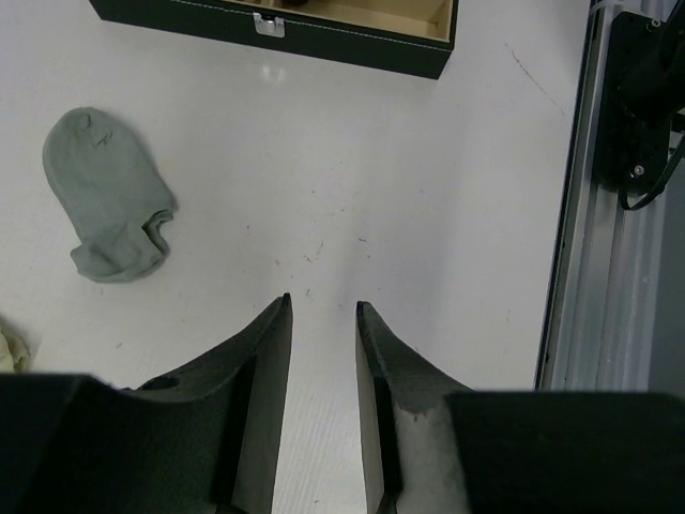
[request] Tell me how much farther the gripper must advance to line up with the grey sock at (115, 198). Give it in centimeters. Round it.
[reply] Approximately 19 centimeters.
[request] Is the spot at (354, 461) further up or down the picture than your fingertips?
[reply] In the picture, the spot at (354, 461) appears further down.
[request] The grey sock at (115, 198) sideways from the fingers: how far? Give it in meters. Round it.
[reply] Best guess: 0.19 meters left.
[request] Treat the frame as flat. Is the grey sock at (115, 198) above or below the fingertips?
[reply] In the frame, the grey sock at (115, 198) is above the fingertips.
